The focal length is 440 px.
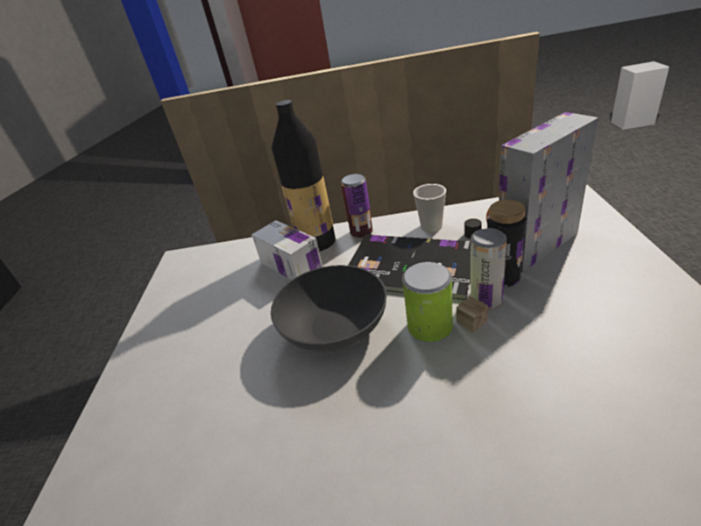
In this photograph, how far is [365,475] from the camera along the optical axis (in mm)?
542

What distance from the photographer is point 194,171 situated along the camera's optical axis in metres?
1.323

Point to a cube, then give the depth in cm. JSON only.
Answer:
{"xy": [471, 314], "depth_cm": 68.7}

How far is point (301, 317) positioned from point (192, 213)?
2046 mm

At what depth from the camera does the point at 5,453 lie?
55.14 inches

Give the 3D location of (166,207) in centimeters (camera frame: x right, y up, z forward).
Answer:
(-114.0, 34.5, 272.4)

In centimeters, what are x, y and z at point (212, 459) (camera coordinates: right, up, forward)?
(-18.6, -26.5, 59.2)

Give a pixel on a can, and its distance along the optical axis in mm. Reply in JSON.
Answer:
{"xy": [488, 266], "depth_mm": 681}

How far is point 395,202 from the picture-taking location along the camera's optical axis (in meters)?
1.422

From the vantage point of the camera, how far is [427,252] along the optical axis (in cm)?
87.6

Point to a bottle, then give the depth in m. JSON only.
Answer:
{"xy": [301, 177], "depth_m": 0.857}

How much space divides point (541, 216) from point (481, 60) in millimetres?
632

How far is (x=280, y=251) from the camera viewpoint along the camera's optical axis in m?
0.855

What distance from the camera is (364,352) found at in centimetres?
70.4

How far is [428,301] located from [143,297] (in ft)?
2.024

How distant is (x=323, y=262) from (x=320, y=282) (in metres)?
0.118

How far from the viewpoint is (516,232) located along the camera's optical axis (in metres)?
0.703

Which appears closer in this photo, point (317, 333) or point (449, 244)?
point (317, 333)

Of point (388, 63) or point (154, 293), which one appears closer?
point (154, 293)

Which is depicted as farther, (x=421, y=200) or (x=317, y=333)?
(x=421, y=200)

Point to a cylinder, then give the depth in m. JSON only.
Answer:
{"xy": [471, 226], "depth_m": 0.892}
